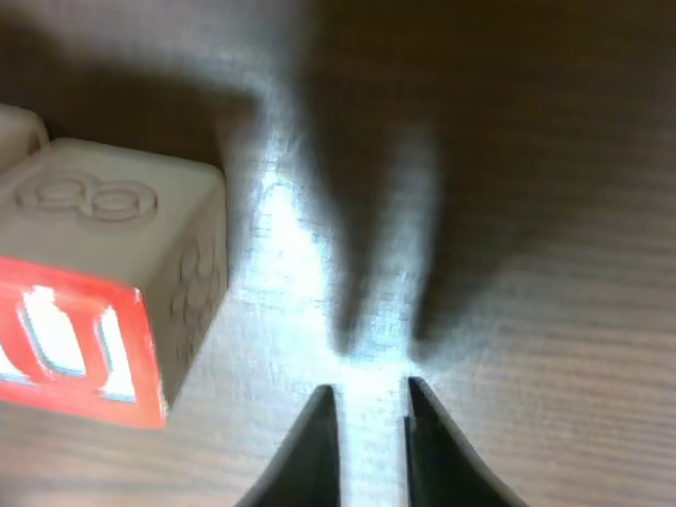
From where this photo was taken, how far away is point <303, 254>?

About 8.7 centimetres from the camera.

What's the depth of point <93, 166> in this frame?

I'd say 7.2 centimetres.

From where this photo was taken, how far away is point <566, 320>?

Estimated at 8.8 centimetres.

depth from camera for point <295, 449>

About 6.7 centimetres.

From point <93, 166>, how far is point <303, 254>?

They're about 3.7 centimetres apart.

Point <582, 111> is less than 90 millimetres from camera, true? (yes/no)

yes

